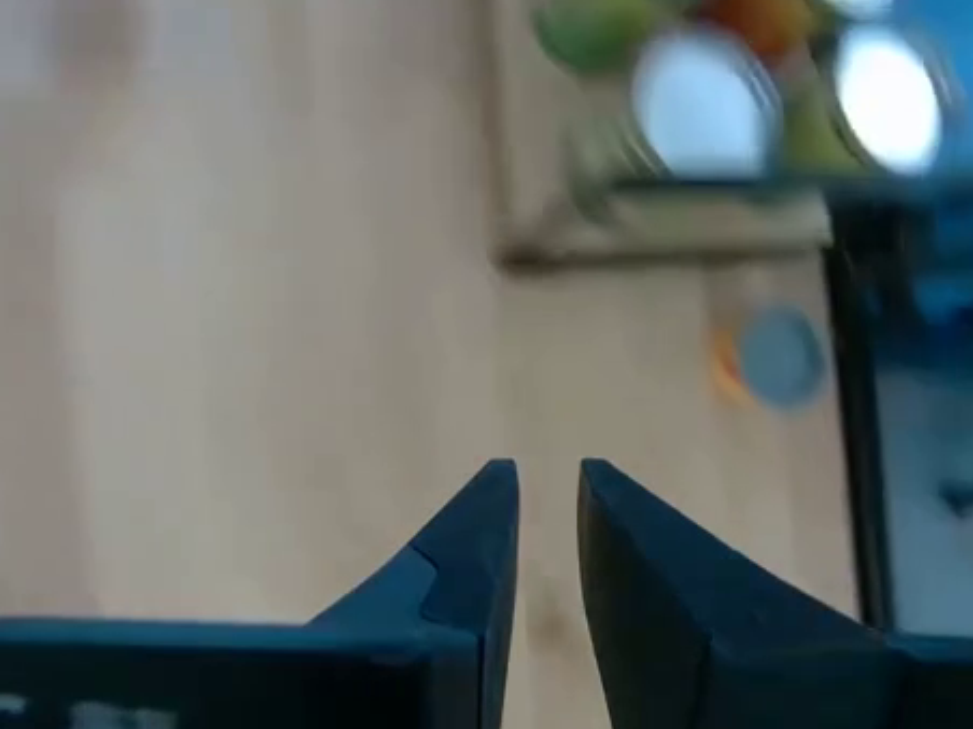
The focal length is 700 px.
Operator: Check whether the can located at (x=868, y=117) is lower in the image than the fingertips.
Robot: No.
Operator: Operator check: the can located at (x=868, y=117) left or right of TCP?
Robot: Right.
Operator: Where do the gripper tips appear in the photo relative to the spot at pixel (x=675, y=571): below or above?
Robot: Above.
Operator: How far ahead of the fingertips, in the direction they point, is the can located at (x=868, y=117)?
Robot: 24.7 cm.
